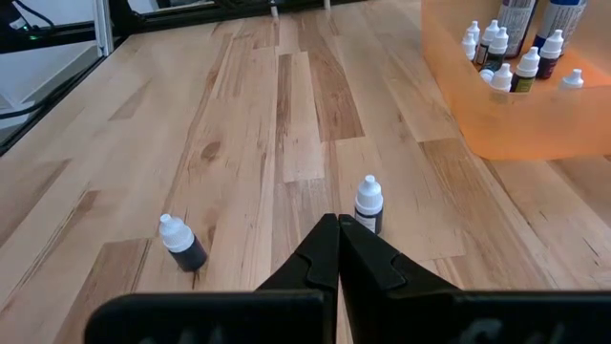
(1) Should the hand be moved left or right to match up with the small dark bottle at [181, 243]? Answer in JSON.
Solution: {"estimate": "left"}
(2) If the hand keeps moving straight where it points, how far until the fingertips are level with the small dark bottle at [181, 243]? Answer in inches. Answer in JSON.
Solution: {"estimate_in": 2.8}
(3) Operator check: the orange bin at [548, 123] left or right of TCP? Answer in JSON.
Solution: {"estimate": "right"}
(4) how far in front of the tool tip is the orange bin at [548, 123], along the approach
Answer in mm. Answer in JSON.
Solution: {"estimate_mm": 133}
